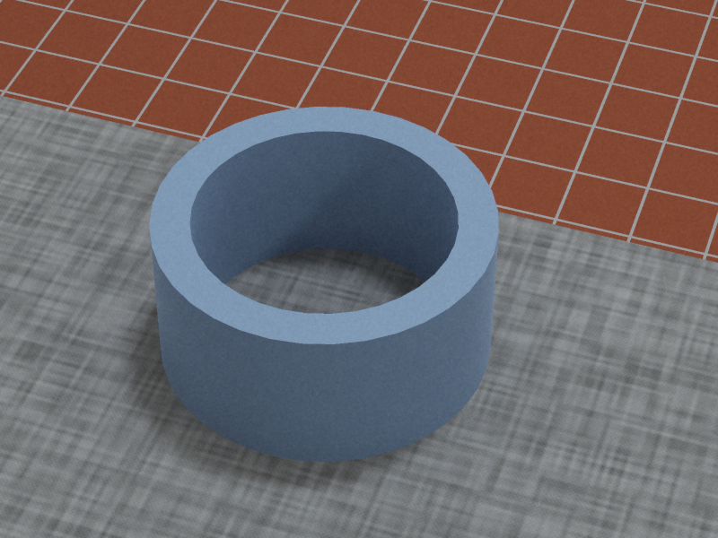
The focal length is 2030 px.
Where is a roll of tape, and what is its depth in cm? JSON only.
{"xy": [324, 359], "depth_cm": 54.3}
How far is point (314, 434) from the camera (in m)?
0.565
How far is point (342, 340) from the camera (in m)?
0.540
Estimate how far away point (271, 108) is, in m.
1.630
